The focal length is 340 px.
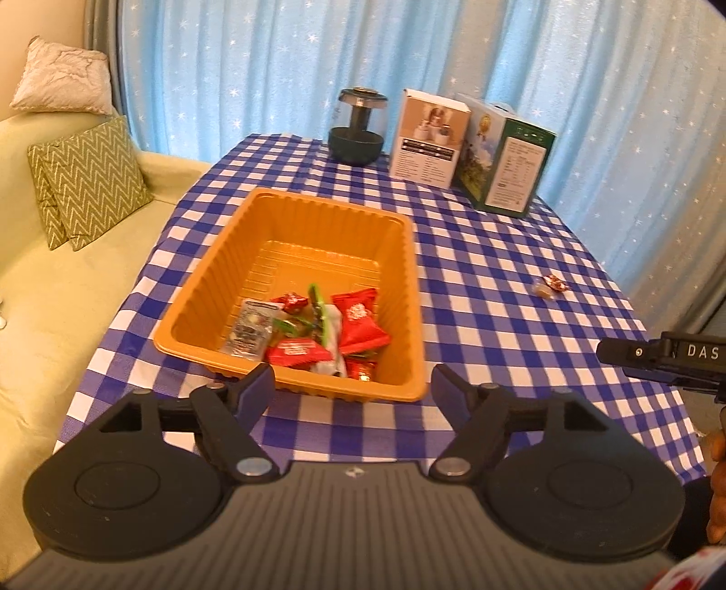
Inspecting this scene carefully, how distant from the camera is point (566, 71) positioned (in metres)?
0.626

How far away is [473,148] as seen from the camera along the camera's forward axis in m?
0.650

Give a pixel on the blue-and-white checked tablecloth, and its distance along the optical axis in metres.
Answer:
(499, 327), 0.402 metres

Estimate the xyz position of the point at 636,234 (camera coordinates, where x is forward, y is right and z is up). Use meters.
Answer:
(0.848, 0.969, 0.180)

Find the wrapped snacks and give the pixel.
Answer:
[313, 336]

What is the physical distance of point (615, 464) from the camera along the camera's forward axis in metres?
0.048

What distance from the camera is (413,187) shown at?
670 mm

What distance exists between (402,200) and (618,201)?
30.74 inches

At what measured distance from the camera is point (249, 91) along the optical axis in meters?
0.935

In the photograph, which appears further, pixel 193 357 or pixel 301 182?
pixel 301 182

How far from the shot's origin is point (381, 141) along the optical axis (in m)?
0.697

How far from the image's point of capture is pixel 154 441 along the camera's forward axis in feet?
0.199

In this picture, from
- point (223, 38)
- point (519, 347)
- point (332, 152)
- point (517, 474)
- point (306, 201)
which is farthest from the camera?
point (223, 38)

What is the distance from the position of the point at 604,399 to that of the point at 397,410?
28.5cm

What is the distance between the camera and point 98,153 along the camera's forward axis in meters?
0.834

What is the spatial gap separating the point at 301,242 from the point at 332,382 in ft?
0.839

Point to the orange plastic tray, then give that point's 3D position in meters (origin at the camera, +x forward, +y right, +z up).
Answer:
[291,213], at (0.433, -0.082, 0.096)

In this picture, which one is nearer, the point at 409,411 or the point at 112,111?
the point at 409,411

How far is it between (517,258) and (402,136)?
1.087 feet

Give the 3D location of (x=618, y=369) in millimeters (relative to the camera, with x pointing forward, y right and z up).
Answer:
(369, 385, -120)
